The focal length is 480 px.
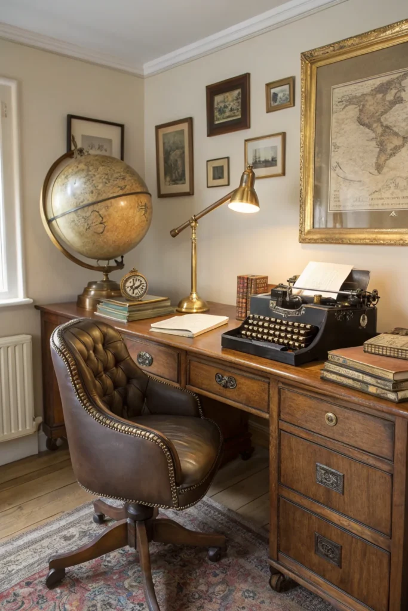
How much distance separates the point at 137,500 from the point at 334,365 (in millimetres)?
874

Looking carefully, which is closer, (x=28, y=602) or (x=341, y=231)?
(x=28, y=602)

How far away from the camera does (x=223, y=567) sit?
208 cm

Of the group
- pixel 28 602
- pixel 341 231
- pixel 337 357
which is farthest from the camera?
pixel 341 231

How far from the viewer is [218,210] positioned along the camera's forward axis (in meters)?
3.06

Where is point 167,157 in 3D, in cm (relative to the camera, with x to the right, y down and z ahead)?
(-26, -104, 336)

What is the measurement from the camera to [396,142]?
215 centimetres

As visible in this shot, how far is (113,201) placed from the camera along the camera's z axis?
266 cm

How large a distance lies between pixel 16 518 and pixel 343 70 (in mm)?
2779

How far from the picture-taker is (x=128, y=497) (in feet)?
5.80

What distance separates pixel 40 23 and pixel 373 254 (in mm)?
2277

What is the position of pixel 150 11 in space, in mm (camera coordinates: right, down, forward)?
(-292, -1597, 2596)

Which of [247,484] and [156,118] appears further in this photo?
[156,118]

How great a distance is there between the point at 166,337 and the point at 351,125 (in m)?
1.36

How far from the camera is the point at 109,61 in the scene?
10.6ft

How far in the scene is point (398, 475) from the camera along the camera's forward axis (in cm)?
145

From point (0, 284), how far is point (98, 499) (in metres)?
1.43

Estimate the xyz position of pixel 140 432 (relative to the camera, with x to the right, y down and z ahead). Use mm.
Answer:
(-226, 450, 1688)

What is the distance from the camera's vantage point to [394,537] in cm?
149

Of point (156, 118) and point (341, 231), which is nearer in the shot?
point (341, 231)

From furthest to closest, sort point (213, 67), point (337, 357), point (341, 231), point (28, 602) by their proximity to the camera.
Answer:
point (213, 67) > point (341, 231) > point (28, 602) > point (337, 357)

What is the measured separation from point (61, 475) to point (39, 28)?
105 inches

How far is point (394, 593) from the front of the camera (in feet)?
4.99
